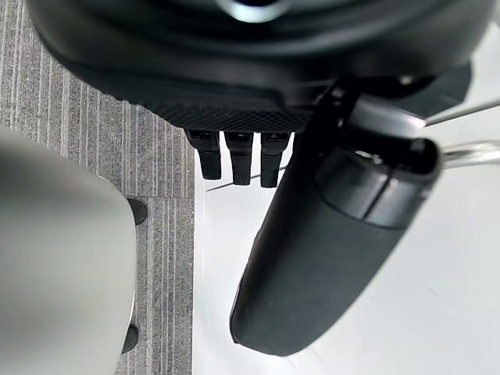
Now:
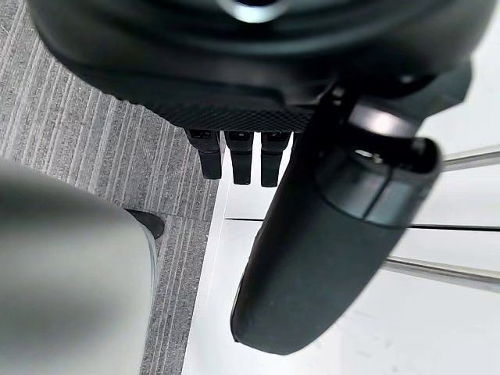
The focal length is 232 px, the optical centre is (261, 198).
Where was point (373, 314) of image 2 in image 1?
hidden
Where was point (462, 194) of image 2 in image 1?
hidden
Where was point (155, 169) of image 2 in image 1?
[125, 153]
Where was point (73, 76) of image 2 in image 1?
[18, 68]
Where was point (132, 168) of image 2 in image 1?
[100, 155]
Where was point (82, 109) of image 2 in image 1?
[35, 101]
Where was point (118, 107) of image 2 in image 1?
[72, 93]
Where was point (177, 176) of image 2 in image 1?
[150, 157]
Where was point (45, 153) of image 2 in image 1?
hidden
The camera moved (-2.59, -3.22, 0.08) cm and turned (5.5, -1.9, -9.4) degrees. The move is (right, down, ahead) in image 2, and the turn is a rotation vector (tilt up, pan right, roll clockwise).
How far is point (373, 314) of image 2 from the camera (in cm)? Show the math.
Match in image 1: hidden, so can't triangulate
Depth by eye ≈ 17.7 cm
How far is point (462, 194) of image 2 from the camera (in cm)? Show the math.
Match in image 1: hidden, so can't triangulate
Depth by eye ≈ 13.7 cm
